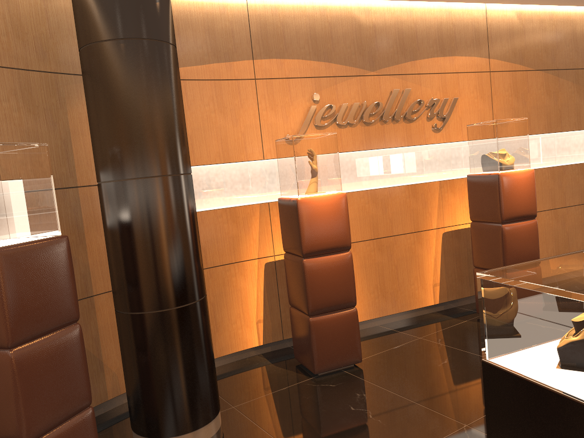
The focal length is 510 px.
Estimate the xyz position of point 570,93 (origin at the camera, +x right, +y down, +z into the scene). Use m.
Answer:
(3.39, -1.53, 6.16)

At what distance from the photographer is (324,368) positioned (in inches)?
165

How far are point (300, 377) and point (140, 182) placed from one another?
85.5 inches

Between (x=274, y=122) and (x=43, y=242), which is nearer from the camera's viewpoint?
(x=43, y=242)

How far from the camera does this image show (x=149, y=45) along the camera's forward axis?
3085mm

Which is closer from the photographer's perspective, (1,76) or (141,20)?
(141,20)

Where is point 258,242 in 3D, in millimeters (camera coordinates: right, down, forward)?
(-320, 223, 4769)

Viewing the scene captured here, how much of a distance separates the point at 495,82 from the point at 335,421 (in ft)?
13.8

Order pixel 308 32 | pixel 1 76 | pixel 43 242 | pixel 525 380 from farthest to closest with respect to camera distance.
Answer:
1. pixel 308 32
2. pixel 1 76
3. pixel 43 242
4. pixel 525 380

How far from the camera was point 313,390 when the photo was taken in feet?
13.0

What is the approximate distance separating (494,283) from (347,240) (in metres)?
2.23

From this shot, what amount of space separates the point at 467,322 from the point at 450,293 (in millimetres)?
514

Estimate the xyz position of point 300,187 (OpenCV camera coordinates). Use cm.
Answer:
(7, -25, 407)

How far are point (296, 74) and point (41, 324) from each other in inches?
128

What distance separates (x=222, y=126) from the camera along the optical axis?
457cm

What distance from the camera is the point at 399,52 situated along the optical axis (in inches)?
207

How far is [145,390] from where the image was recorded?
10.6 ft

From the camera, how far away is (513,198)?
4.84 metres

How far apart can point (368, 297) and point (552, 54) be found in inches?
145

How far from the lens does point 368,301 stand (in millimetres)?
5250

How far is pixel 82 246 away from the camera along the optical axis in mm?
3789

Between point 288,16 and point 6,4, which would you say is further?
point 288,16

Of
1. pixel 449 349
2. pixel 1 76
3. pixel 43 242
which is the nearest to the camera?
pixel 43 242
